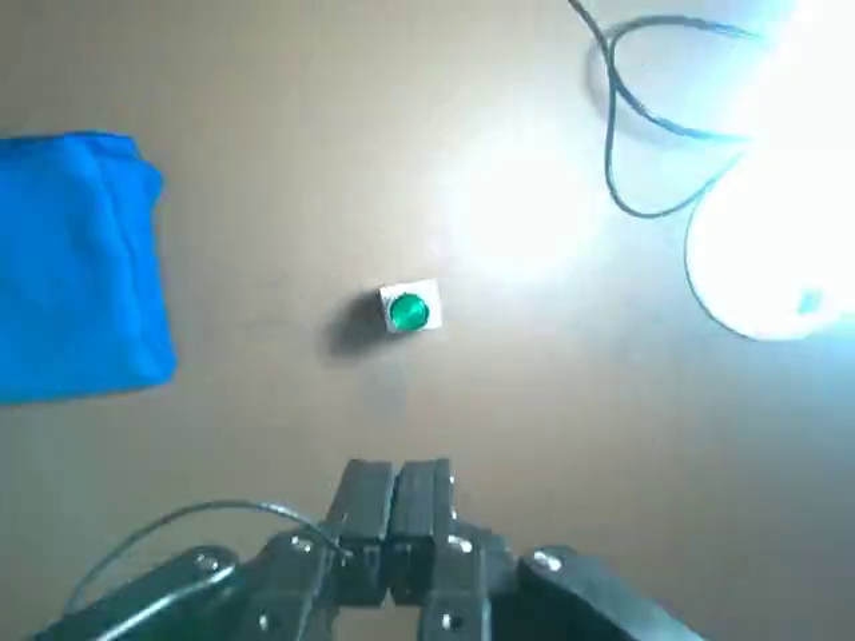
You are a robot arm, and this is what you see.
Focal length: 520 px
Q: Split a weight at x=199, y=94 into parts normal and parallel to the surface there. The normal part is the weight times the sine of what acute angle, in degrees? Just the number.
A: 90
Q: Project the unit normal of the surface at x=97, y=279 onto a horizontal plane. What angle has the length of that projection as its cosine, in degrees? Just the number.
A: 89
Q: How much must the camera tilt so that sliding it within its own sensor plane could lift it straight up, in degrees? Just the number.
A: 82
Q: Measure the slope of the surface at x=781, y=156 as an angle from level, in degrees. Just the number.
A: 22
